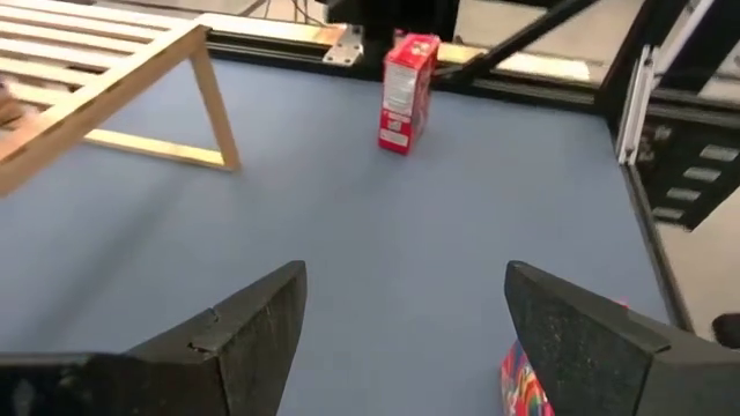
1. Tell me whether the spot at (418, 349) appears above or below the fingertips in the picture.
In the picture, the spot at (418, 349) is below the fingertips.
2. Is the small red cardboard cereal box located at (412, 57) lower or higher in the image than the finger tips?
The small red cardboard cereal box located at (412, 57) is higher in the image.
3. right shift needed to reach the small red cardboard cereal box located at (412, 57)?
Yes.
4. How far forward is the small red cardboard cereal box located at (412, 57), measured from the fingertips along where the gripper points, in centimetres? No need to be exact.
Something like 34cm.
